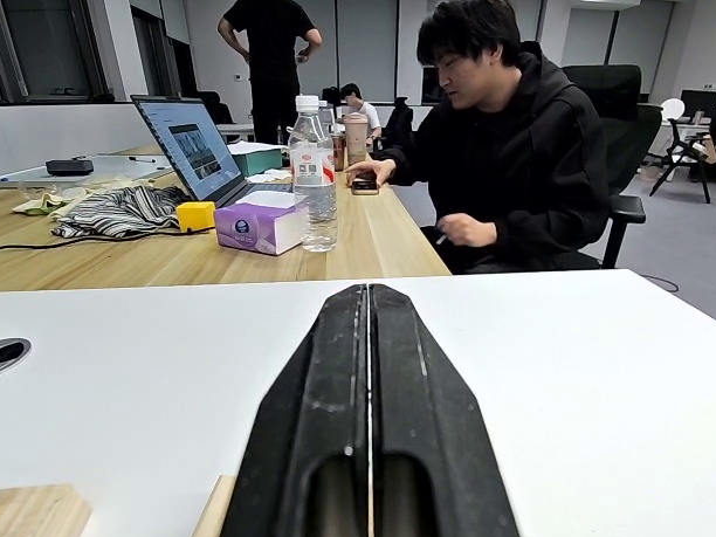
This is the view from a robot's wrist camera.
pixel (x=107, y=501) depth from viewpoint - 19.4 centimetres
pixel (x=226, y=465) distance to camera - 21.5 centimetres
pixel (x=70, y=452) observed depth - 22.3 centimetres
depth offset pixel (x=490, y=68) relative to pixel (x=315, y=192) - 29.5 centimetres
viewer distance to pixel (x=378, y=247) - 63.0 centimetres
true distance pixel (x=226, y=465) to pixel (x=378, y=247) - 45.9 centimetres
